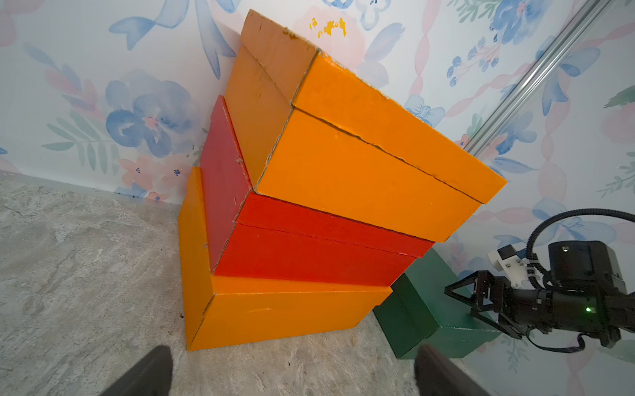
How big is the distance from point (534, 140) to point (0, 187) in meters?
1.092

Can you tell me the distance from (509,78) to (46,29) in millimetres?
949

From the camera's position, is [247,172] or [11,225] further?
[11,225]

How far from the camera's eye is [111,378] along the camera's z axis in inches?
9.76

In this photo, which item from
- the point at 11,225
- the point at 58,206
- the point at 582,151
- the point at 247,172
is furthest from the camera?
the point at 582,151

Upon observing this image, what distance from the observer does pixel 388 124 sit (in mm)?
235

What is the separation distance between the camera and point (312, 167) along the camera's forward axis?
0.233 meters

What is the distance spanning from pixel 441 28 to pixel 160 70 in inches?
21.47

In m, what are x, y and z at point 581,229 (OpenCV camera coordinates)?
(0.582, 0.067, 0.618)

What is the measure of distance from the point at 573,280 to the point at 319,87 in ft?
1.592

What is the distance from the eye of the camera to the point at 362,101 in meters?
0.210

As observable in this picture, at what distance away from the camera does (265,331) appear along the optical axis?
1.188ft

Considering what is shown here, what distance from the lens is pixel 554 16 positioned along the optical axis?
66.9cm

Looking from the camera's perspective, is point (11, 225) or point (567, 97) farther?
point (567, 97)

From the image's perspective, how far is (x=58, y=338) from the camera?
0.812 feet

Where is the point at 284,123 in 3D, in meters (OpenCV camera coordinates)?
(-0.026, -0.054, 0.200)

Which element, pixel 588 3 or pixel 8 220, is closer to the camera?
pixel 8 220

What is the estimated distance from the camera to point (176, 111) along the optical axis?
43.2cm

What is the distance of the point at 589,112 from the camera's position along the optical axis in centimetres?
64.7

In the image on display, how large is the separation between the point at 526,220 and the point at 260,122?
0.751 m

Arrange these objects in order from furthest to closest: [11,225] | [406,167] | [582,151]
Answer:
[582,151] → [11,225] → [406,167]

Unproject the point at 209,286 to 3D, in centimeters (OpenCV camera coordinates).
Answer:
(-12.1, 9.3, 27.3)

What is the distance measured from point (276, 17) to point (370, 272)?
0.415 meters
